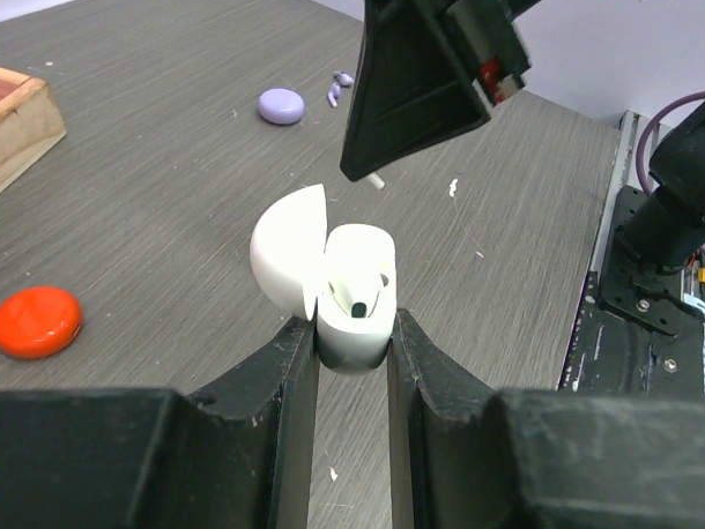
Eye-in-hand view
Input: Range to the spot at (644, 106)? Tell me briefly.
Output: Roughly 0.640 m from the viewpoint.
Input: Is the spot at (393, 311) nearer the camera than the spot at (653, 223) is?
Output: yes
Input: Compare the depth of the spot at (136, 76) and the spot at (323, 436); which is closer to the camera? Tell me briefly.
Output: The spot at (323, 436), by the look of it.
